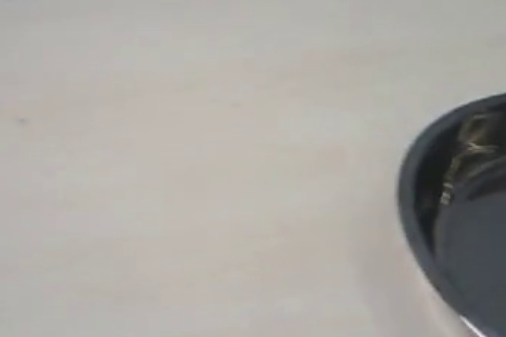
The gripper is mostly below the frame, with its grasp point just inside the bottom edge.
1. Determine whether the dish at (475, 239) is positioned to the right of the gripper in the frame.
1) No
2) Yes
2
2. The dish at (475, 239) — how far ahead of the fingertips along the approach axis?
1) 9.1 inches
2) 4.7 inches
1
